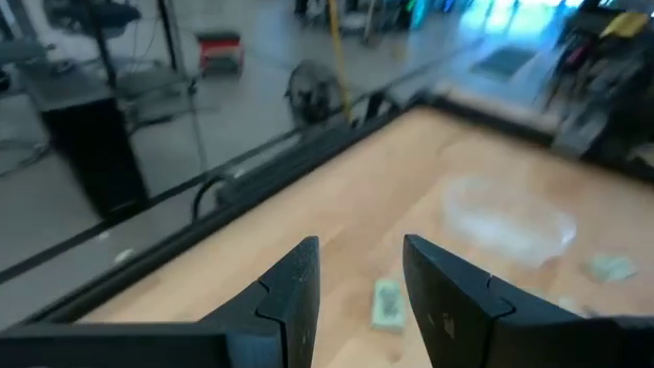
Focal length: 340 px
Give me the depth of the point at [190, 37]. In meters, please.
3.87 m

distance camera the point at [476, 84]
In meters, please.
3.23 m

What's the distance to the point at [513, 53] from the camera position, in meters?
4.10 m

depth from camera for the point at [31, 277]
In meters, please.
1.30 m

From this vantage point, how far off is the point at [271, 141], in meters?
2.22 m

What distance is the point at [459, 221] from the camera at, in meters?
0.46 m

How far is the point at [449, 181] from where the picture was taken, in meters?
0.54 m

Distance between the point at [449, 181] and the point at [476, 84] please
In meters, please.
3.11 m

